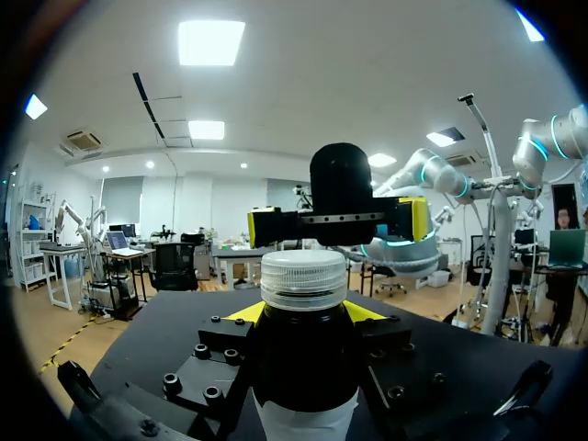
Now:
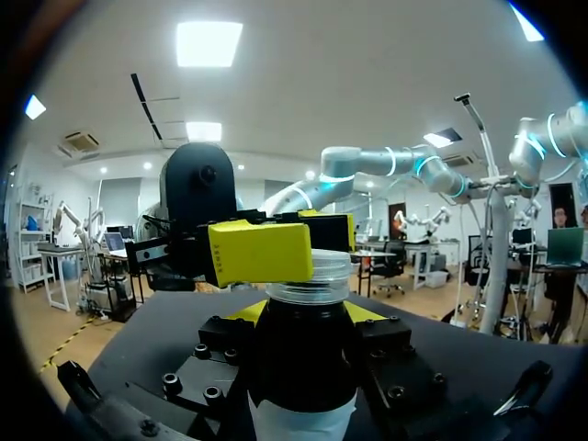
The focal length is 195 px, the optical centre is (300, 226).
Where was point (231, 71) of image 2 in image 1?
[234, 69]
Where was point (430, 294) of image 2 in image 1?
[432, 293]
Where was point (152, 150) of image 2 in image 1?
[155, 148]
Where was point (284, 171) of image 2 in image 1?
[286, 169]
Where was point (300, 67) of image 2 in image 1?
[303, 66]
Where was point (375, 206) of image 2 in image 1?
hidden
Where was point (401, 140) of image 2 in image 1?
[404, 139]
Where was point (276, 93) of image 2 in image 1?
[278, 91]
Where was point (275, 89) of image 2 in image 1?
[277, 88]
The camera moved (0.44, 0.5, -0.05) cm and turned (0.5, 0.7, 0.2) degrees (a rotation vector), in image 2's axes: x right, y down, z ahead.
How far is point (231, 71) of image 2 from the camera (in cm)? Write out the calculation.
Same point in image 1: (234, 69)
Lens distortion: too large to triangulate
Depth by eye ≈ 127.4 cm
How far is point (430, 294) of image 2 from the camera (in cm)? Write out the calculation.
Same point in image 1: (432, 293)
Lens distortion: too large to triangulate
Depth by eye ≈ 261.0 cm
